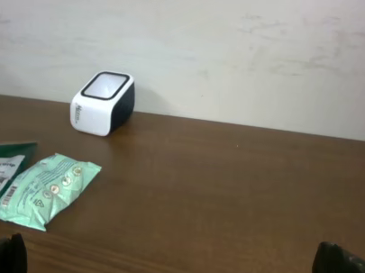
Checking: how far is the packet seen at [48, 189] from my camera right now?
Roughly 33.5 centimeters.

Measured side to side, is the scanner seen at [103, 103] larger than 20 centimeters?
nope

